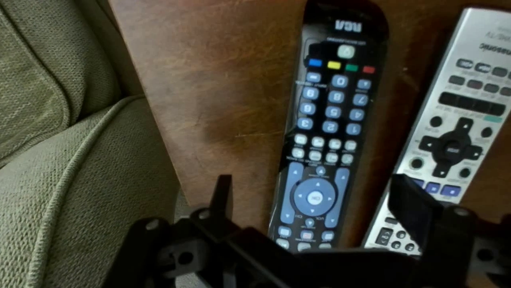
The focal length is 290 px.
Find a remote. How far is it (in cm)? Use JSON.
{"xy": [345, 30], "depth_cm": 15.3}
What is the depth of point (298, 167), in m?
0.177
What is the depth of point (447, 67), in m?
0.163
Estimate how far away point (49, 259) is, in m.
0.197
